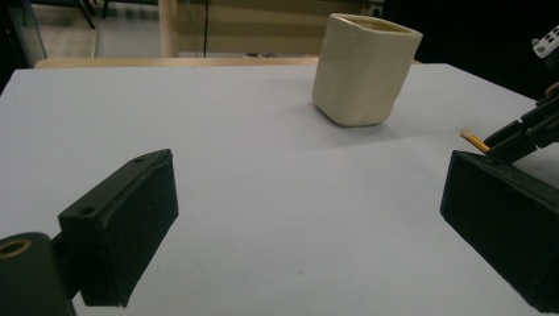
Need depth of the bare white table at (218, 132) from the camera. roughly 28.8 centimetres
Between the spot at (472, 138) and the cream cup at (365, 69), which is nearer the lens? the cream cup
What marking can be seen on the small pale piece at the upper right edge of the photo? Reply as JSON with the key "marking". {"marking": "dark dots"}
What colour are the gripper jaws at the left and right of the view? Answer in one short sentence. The gripper jaws are black.
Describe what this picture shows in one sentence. Two black gripper jaws frame a white table with a cream cup standing on it, while a dark mechanical device and a thin orange-brown stick are visible at the right.
How much further from the lens than point (237, 248) is point (265, 187)? roughly 5.0 centimetres
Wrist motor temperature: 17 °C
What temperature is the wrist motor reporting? 17 °C
